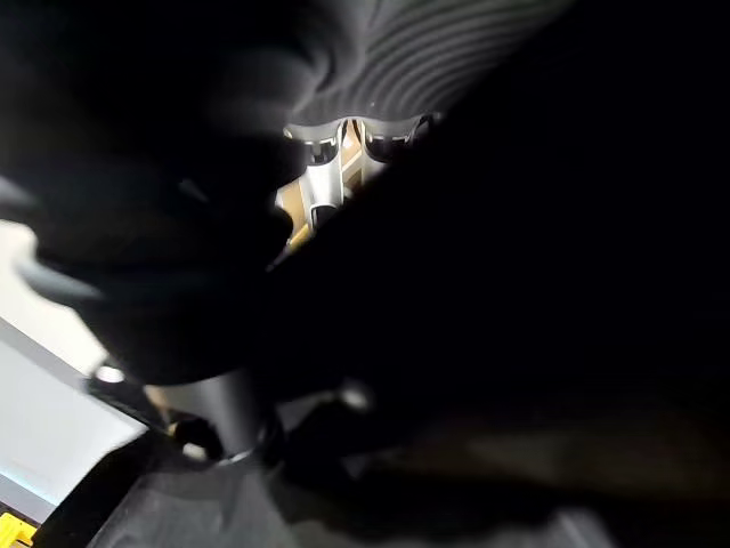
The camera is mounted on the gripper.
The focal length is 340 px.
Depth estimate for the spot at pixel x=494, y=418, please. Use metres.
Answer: The spot at pixel x=494, y=418 sits about 0.072m away.
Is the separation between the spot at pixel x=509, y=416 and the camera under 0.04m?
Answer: No.
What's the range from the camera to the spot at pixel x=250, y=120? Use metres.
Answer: About 0.065m from the camera.
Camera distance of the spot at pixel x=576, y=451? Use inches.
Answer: It's about 2.4in away.
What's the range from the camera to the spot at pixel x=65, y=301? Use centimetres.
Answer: Roughly 4.0cm.
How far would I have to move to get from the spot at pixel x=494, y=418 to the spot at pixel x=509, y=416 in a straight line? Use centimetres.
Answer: About 0.3cm.
